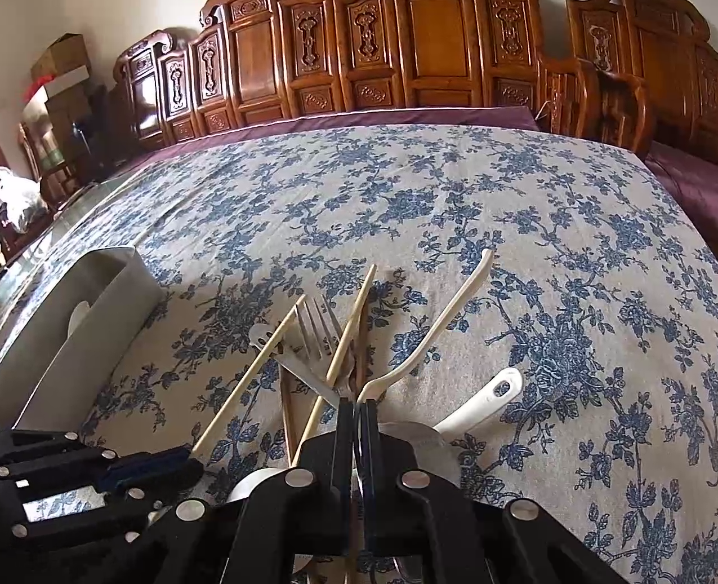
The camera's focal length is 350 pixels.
1. in the picture how much farther away point x=266, y=42 is than point x=103, y=433
A rough figure will do. Say it as you would aloud.
Eight hundred seventy-nine millimetres
2. in the picture how much farther away point x=419, y=403 is than point x=522, y=463
A rough figure will do. Say it as you would aloud.
Thirty-seven millimetres
3. in the picture how much farther away point x=134, y=397 is than point x=643, y=374
A rough figure will do. Say it as you would aloud.
Fifty millimetres
4. So how far away from us is point x=589, y=96 in this picture? A rough figure will do. Say it as you would aloud.
Four hundred forty-two millimetres
5. Can you estimate how far point x=589, y=96 is from point x=266, y=42? A rough figure will do. Say it as you would aloud.
One thousand one hundred sixty-six millimetres
